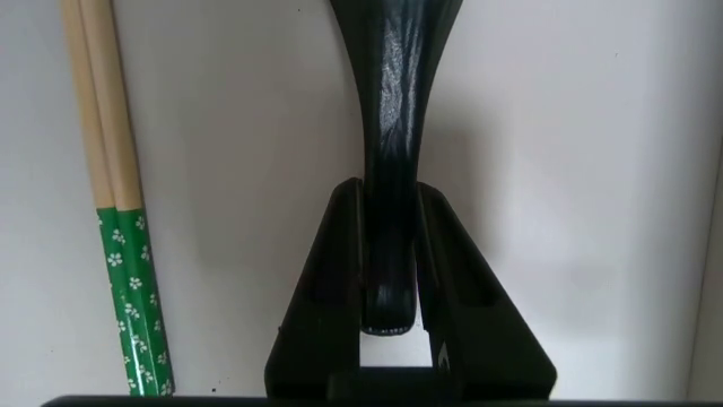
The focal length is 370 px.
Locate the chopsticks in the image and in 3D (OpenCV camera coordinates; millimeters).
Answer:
(113, 226), at (-85, 8, 129)

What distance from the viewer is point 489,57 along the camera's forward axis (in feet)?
0.42

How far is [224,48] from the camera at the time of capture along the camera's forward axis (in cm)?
12.8

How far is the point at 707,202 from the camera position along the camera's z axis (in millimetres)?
142

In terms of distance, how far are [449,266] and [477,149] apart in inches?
2.31

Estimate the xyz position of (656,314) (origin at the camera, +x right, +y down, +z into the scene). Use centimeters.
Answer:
(12.7, 4.7, 15.5)

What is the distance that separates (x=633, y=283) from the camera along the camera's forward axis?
0.15 m

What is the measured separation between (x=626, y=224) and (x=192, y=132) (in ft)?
0.56

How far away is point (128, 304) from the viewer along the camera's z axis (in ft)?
0.44

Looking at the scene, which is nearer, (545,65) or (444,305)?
(444,305)

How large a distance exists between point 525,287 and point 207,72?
0.481ft

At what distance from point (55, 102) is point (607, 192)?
20.5 centimetres

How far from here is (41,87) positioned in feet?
0.42

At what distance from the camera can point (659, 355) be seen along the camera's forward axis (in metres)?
0.16

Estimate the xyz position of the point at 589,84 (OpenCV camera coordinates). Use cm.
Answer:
(8.2, -4.3, 13.0)

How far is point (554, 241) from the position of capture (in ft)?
0.48

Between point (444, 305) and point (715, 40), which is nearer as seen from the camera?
point (444, 305)

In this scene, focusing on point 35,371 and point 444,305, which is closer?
point 444,305
